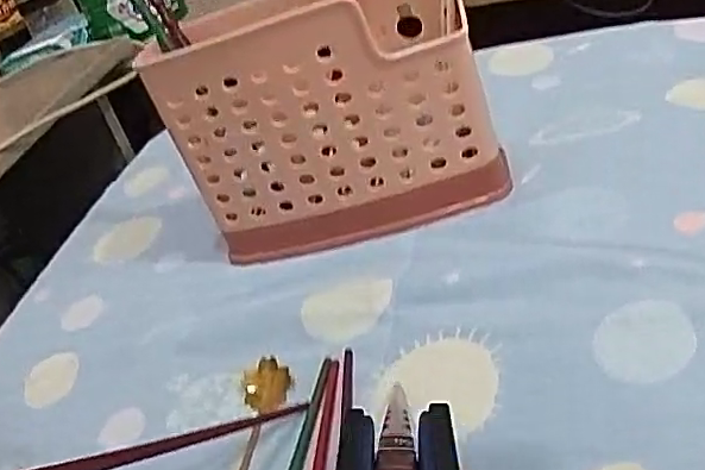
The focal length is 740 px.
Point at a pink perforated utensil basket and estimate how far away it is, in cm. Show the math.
Location: (318, 126)
Endpoints: (180, 152), (477, 68)
Apparent size = √((477 - 180)² + (152 - 68)²) = 309 px
Physical size ≈ 18.0 cm
Distance = focal length × physical size / apparent size = 740 × 18.0 / 309 = 43.1 cm
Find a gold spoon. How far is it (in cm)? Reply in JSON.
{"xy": [246, 459], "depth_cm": 33.6}
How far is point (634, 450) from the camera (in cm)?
27.5
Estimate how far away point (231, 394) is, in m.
0.37
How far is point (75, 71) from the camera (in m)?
0.74
